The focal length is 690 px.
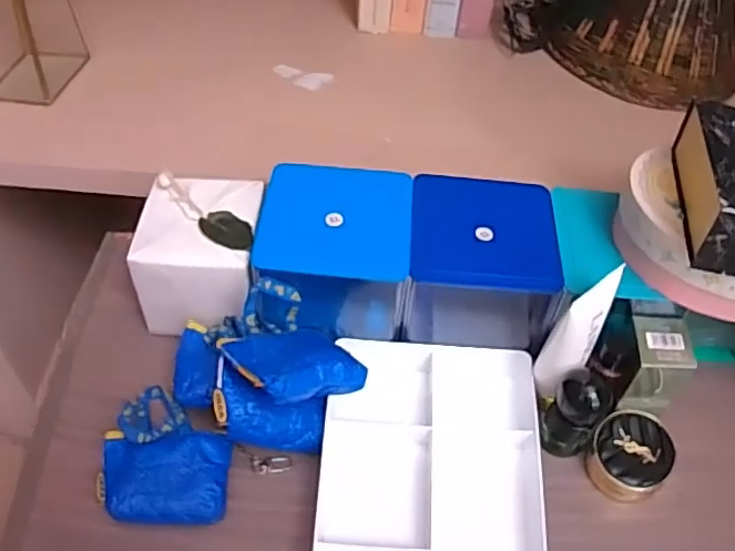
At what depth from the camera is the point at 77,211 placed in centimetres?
73.2

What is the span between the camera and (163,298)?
55.0 cm

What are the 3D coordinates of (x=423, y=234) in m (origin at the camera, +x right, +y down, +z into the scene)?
(0.044, -0.032, 0.537)

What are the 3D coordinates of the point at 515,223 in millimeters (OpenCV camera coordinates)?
(120, -42, 546)

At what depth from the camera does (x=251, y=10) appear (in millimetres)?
840

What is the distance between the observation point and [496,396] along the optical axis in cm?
56.8

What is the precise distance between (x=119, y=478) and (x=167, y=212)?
0.721ft

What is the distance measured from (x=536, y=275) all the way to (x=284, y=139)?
31.0 cm

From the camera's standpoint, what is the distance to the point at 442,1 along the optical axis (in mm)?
785

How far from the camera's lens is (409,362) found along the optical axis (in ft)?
1.867

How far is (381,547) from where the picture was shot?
1.556ft

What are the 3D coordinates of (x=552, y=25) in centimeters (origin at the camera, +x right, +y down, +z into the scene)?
(23.4, -31.8, 80.7)

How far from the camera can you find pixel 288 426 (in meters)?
0.500

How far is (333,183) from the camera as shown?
0.568 meters
